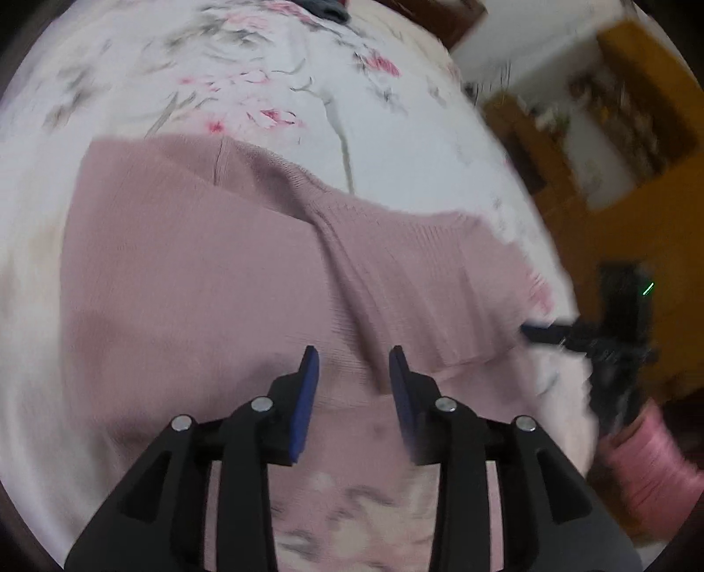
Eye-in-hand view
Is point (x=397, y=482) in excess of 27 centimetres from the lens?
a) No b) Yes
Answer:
a
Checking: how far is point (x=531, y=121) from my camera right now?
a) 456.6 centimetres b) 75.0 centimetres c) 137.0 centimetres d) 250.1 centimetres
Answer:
c
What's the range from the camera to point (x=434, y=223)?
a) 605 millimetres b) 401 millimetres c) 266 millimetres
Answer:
c
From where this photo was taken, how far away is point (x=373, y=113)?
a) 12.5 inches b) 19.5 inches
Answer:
a
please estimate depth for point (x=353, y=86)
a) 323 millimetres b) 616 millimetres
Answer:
a
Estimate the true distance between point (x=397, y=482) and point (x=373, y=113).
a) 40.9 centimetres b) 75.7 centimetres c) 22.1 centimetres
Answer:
a
